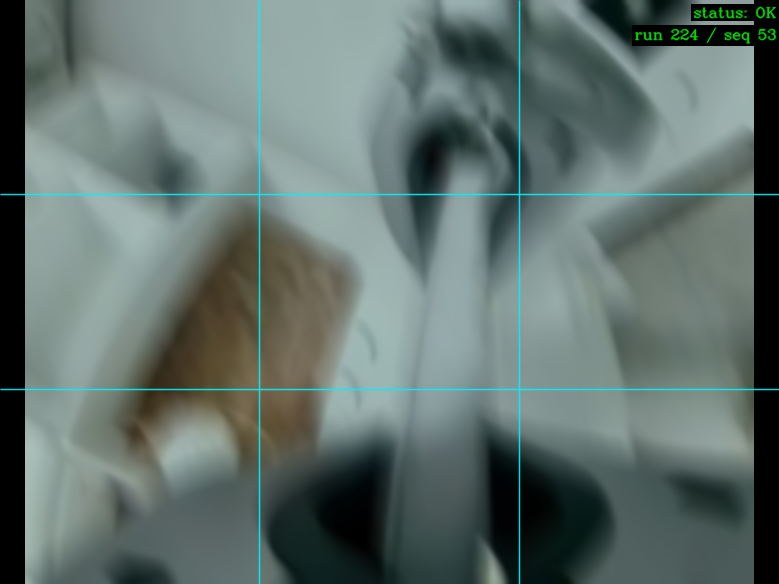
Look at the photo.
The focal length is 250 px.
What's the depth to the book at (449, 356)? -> ~8.8 centimeters
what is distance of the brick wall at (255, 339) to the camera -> ~67.5 centimeters
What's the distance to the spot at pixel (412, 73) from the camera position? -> ~8.4 centimeters
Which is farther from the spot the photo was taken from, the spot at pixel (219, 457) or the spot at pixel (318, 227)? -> The spot at pixel (318, 227)
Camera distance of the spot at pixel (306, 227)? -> ~76.9 centimeters
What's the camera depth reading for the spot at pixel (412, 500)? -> ~5.9 centimeters
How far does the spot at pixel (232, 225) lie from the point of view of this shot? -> ~76.2 centimeters
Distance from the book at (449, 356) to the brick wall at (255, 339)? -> ~71.6 centimeters
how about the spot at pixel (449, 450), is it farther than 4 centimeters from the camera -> Yes
